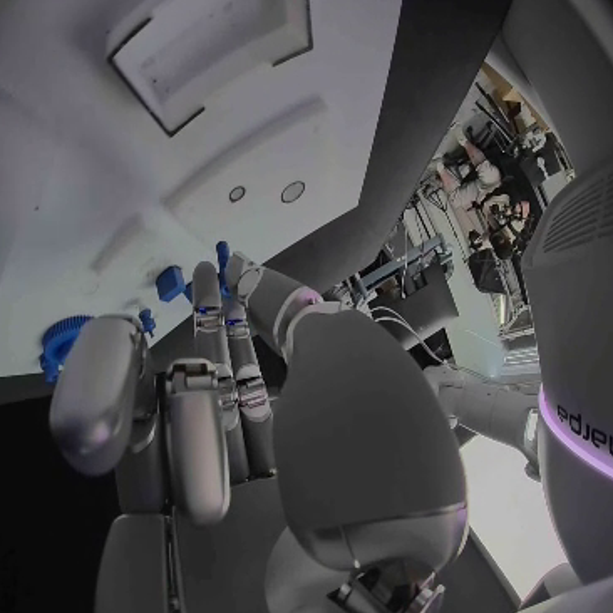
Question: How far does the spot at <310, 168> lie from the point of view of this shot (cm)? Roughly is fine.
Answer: 17 cm

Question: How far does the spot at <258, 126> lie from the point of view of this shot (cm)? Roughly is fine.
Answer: 12 cm

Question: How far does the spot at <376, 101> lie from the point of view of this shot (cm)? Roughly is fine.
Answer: 14 cm

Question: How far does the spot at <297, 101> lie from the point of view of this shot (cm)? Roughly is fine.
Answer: 12 cm

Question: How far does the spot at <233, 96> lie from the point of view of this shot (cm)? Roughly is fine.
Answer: 9 cm

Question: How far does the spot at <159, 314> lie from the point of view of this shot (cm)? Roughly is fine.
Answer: 23 cm

